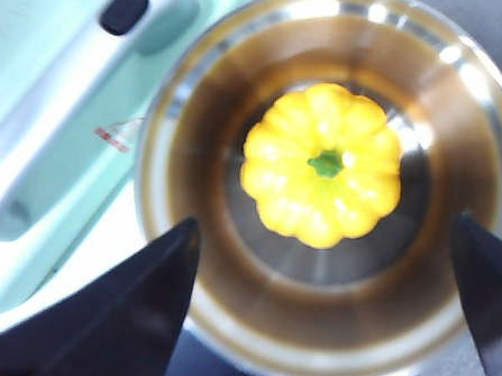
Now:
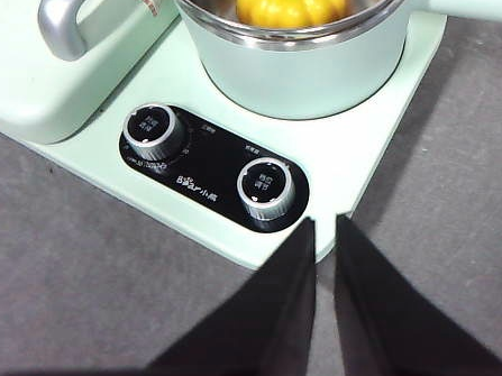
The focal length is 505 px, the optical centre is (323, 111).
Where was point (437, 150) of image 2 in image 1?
hidden
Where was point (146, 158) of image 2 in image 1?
hidden
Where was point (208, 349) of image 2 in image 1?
on the gripper
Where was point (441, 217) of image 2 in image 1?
out of view
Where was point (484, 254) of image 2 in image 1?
out of view
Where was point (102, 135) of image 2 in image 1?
hidden
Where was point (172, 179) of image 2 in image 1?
out of view
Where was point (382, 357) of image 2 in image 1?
on the gripper
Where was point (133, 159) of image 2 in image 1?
hidden
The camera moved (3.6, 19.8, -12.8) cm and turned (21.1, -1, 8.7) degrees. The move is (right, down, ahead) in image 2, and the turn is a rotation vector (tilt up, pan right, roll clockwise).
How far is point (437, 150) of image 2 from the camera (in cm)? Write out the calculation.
In image 1: hidden, so can't triangulate
Depth ≈ 38.9 cm
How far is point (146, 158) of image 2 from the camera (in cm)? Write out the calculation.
In image 1: hidden, so can't triangulate
Depth ≈ 32.5 cm
